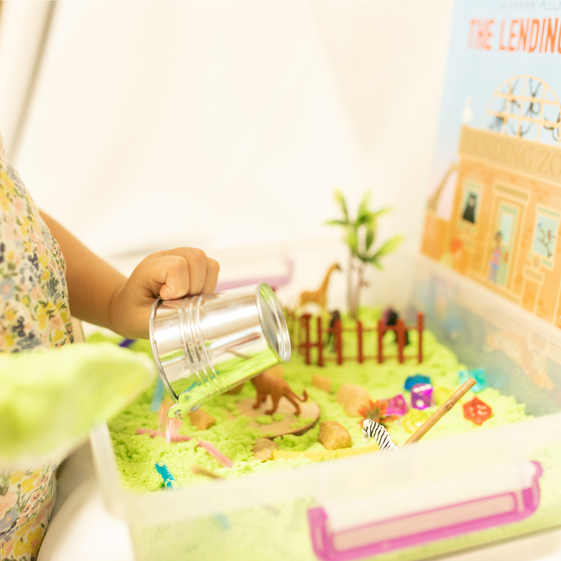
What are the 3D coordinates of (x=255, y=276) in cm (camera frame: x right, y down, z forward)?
(-4, -1, 88)

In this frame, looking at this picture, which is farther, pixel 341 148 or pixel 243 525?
pixel 341 148

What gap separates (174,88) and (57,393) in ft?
2.16

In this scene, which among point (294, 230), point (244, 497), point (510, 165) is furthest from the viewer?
point (294, 230)

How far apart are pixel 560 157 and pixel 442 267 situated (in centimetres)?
27

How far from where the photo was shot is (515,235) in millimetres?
681

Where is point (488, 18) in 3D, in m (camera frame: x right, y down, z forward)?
(0.25, -0.32, 0.70)

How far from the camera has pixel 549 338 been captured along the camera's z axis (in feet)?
2.04

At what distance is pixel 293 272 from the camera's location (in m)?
0.93

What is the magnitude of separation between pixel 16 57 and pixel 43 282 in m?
0.44

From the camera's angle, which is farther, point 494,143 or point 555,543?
point 494,143

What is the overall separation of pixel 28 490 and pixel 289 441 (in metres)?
0.24

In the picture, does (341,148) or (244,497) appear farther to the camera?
(341,148)

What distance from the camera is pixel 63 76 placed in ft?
2.67

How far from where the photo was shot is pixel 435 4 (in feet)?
2.45

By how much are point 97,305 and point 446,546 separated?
387mm

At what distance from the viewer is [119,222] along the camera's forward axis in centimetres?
96

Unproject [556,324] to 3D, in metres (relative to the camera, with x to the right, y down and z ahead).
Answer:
(0.29, 0.05, 0.62)

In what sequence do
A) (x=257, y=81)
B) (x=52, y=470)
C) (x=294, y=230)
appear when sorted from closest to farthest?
(x=52, y=470) < (x=257, y=81) < (x=294, y=230)

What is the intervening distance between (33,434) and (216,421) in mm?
322

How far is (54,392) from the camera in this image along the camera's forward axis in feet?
0.98

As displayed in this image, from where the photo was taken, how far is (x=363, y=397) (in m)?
0.64

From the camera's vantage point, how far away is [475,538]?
46 centimetres
